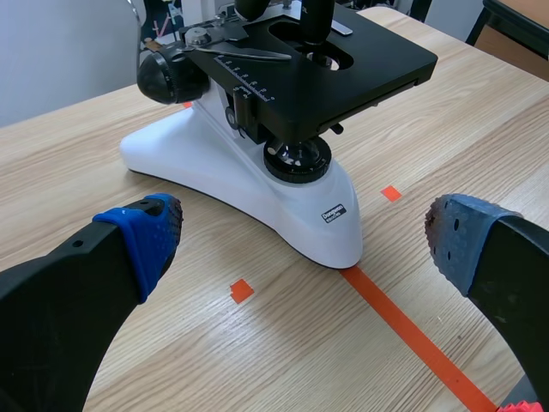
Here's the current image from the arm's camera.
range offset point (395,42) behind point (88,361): 177 millimeters
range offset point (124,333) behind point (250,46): 42 millimeters
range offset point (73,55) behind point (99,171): 764 millimeters
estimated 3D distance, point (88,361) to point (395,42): 278 millimeters
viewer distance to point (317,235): 305 millimeters
